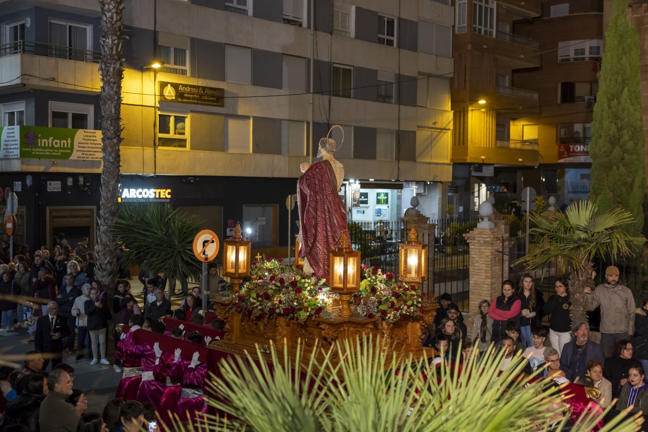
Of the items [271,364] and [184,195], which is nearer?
[271,364]

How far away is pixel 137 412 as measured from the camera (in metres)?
6.85

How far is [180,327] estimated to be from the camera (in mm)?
10969

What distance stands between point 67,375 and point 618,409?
585cm

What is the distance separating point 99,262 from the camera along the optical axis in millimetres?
16516

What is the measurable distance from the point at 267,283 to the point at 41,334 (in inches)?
212

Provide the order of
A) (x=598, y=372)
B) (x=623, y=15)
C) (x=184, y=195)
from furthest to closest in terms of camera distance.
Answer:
(x=184, y=195), (x=623, y=15), (x=598, y=372)

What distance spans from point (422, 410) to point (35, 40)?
943 inches

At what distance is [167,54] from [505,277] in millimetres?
16587

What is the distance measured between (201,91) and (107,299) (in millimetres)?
14602

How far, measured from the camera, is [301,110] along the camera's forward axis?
30.5 m

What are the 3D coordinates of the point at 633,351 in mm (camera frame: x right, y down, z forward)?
(4198, 1845, 9938)

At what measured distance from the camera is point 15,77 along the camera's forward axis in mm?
22734

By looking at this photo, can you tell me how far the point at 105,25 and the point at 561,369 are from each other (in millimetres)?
12409

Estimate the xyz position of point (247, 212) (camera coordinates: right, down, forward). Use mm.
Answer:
(-3176, -157, 30172)

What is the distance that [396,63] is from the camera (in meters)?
33.9

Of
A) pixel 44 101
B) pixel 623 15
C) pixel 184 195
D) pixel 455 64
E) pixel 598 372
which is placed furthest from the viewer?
pixel 455 64

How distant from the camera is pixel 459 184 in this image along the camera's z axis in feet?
131

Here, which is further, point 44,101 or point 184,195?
point 184,195

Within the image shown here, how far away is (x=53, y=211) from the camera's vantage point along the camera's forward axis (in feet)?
80.0

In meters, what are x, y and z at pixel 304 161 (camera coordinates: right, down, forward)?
(-0.83, -2.30, 30.84)

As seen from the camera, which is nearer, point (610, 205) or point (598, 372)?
point (598, 372)

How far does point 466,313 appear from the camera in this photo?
50.1 ft
